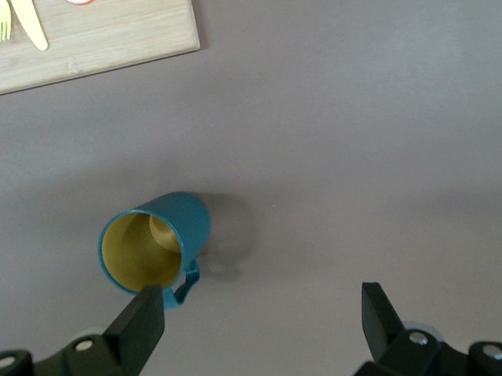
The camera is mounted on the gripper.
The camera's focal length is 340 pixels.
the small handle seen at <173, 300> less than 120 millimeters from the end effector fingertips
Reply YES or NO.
NO
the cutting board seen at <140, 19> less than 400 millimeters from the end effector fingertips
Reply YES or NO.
YES
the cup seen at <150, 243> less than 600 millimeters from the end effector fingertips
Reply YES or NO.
YES
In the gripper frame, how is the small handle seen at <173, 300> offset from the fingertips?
left by 94 millimeters; down by 87 millimeters; forward by 152 millimeters
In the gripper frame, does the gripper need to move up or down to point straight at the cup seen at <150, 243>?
down
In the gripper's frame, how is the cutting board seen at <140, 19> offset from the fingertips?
left by 142 millimeters; up by 191 millimeters; forward by 225 millimeters
